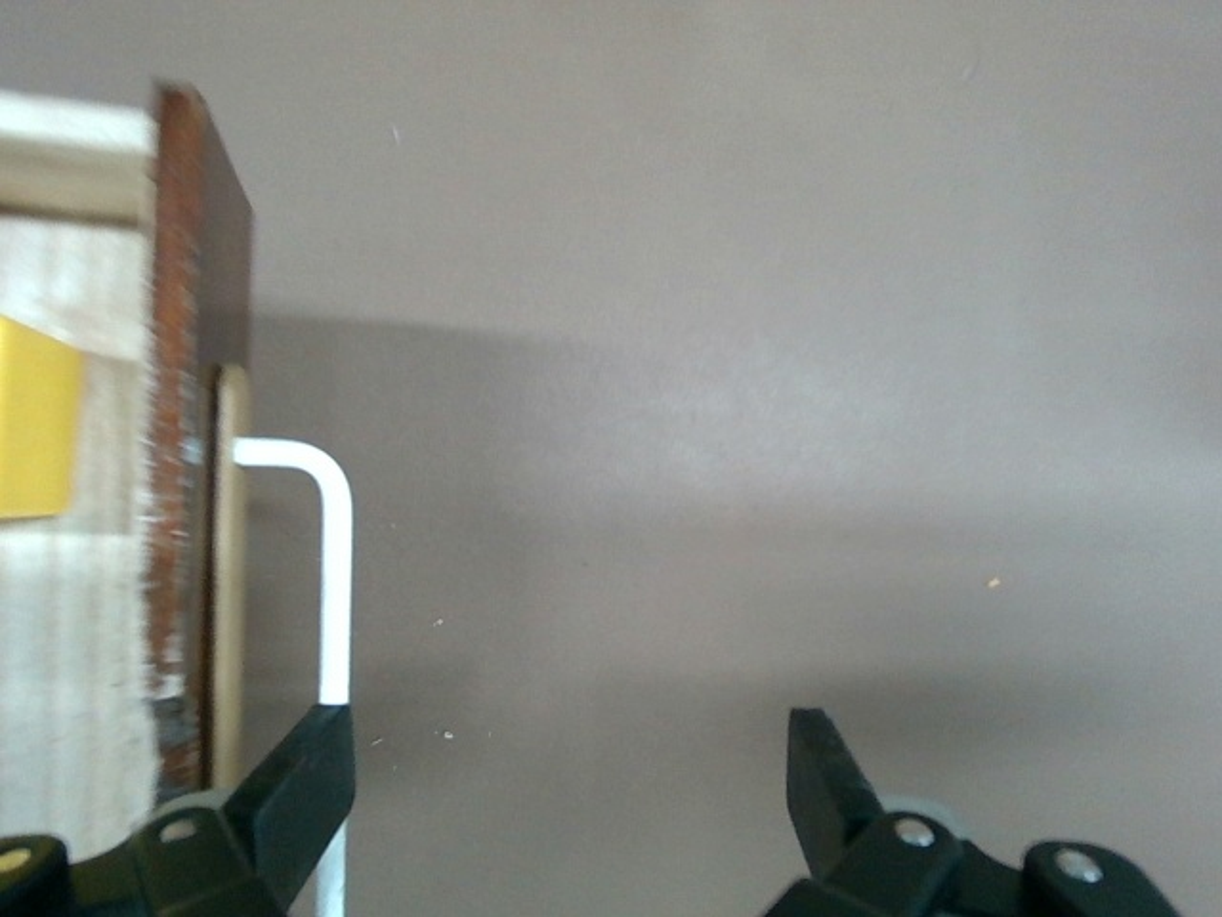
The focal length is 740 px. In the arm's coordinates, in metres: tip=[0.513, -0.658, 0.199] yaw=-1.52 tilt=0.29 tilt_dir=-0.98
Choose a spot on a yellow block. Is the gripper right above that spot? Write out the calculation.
Yellow block: pixel (41, 367)
Going straight down, the gripper lands at: (494, 618)
Offset right in the image ≈ -0.132 m
Offset up in the image ≈ 0.092 m
Image right, in the arm's axes = (cos(yaw), sin(yaw)) = (cos(-1.52), sin(-1.52)) = (0.051, -0.999)
Image up, in the arm's axes = (-sin(yaw), cos(yaw)) = (0.999, 0.051)
Move = offset right * image right + offset up * image up = -0.132 * (0.051, -0.999) + 0.092 * (0.999, 0.051) = (0.085, 0.137) m
Target = tip + move = (0.513, -0.658) + (0.085, 0.137) = (0.598, -0.521) m
Distance to move = sqrt(0.085^2 + 0.137^2) = 0.161 m
Lined up (within 0.02 m)? 0.161 >= 0.02, so no
